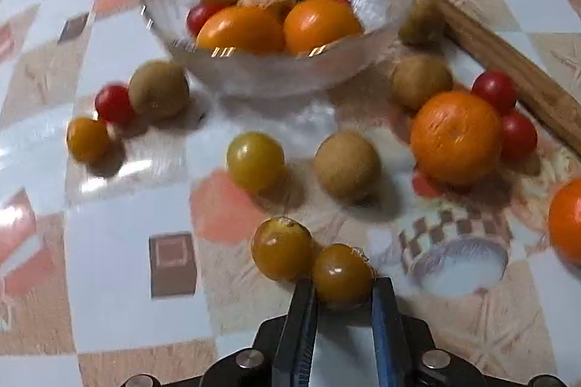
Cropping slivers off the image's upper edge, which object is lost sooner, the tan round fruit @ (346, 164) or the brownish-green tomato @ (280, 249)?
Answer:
The tan round fruit
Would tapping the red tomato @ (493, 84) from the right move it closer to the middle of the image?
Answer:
Yes
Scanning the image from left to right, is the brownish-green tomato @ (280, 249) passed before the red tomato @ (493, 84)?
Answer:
Yes
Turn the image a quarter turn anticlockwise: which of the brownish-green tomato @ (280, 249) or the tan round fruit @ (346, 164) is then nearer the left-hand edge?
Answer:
The tan round fruit
